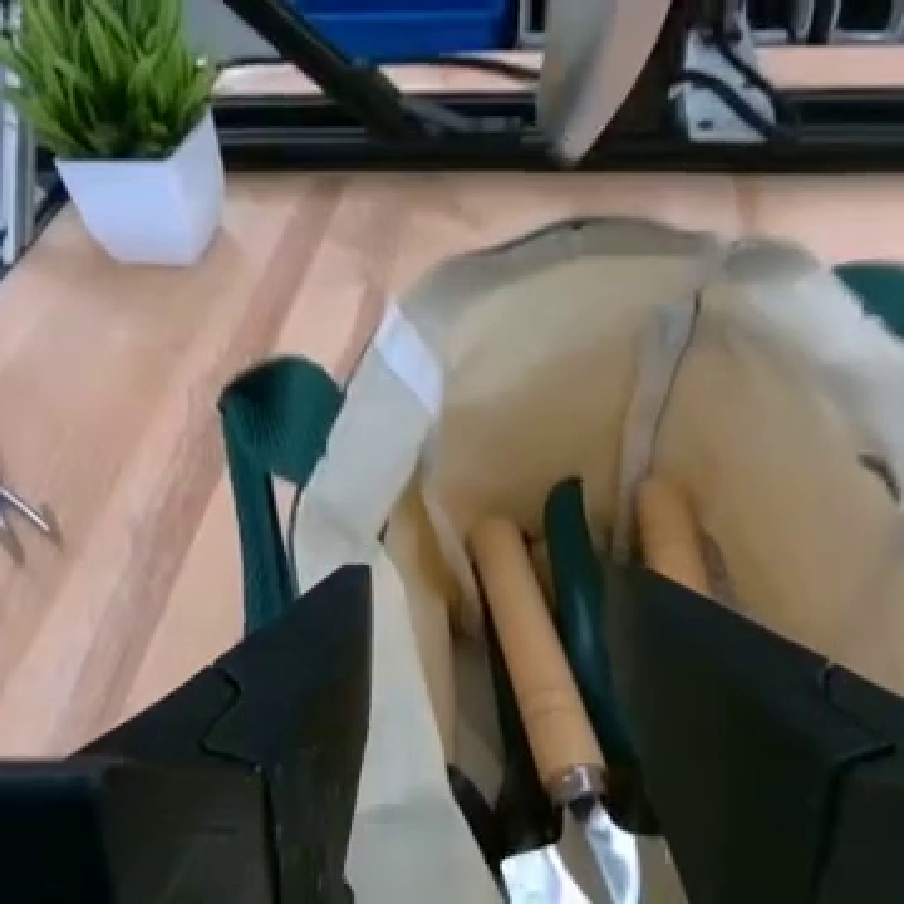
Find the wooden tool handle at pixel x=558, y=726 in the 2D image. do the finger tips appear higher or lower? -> Higher
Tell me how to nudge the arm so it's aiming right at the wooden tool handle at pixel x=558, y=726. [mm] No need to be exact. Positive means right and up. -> 29, -86
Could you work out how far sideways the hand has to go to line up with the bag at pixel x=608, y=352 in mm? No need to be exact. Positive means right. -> 45
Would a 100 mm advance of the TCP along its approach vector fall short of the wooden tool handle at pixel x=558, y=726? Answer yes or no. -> No
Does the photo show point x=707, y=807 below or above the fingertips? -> Below
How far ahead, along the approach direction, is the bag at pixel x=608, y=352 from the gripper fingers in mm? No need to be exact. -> 124
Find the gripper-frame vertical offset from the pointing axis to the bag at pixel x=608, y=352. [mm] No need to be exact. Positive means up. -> 4
